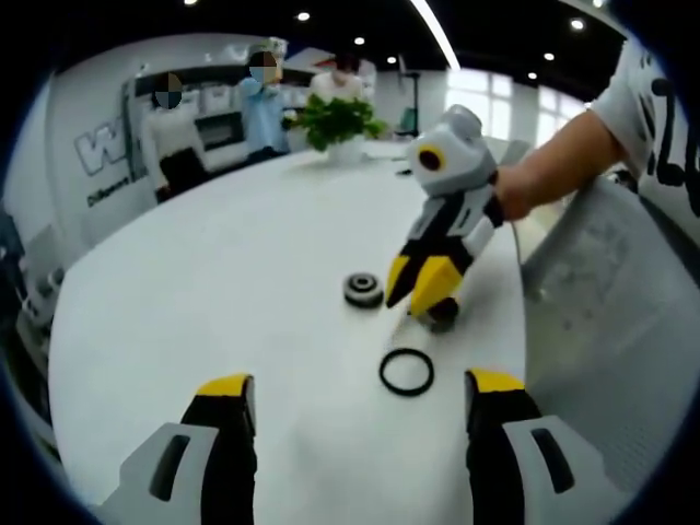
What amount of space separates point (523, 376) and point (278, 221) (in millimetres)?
451

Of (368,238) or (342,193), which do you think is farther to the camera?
(342,193)

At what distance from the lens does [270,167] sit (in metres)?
0.969

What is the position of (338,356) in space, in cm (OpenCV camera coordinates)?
(-1.5, 7.5, 19.2)

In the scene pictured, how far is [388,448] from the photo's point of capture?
124 mm

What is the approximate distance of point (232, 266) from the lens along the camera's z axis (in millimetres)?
310

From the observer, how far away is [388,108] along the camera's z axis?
4.007 m

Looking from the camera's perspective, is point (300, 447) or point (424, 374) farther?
point (424, 374)

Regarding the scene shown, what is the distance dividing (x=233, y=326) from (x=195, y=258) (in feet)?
0.662

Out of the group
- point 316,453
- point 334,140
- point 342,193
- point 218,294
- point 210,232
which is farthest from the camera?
point 334,140

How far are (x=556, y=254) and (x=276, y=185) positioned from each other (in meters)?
0.728

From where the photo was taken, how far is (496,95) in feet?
9.504

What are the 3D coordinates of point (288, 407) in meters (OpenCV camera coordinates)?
(-0.052, 0.106, 0.151)

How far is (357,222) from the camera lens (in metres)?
0.408

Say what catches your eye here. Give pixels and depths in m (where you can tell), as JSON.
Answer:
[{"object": "ring", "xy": [406, 372]}, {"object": "potted plant", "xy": [334, 119], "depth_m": 0.717}]

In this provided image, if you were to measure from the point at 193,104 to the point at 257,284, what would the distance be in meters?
2.191

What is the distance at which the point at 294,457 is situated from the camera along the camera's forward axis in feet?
0.385

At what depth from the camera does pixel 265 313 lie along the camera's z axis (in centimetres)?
23.4
